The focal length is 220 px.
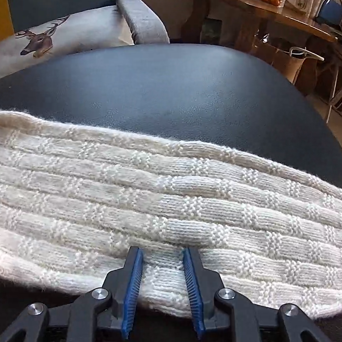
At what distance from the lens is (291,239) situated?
0.122 m

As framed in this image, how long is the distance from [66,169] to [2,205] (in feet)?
0.190

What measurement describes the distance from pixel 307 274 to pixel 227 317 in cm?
8.4

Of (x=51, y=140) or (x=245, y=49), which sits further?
(x=245, y=49)

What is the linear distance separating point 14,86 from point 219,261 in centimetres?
30.8

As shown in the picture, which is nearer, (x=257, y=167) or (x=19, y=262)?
(x=19, y=262)

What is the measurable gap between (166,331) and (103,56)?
307 mm

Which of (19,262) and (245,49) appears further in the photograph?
(245,49)

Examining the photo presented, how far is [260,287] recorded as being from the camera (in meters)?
0.105

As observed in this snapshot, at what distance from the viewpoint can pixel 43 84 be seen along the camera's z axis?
216mm

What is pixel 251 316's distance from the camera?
5.9cm

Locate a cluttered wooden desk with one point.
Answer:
(266,7)

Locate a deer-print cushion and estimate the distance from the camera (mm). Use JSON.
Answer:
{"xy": [45, 36], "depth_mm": 446}

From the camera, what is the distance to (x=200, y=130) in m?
0.182

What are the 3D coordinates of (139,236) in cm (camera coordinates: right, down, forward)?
(-1.9, 3.9, 12.1)

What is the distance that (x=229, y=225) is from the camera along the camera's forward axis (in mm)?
126

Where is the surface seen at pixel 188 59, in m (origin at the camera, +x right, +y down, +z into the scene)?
(0.024, -0.149, 0.257)

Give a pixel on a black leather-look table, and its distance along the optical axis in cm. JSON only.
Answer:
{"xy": [186, 91], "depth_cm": 21.3}

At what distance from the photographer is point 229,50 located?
29.4cm

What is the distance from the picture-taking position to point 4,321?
0.267ft
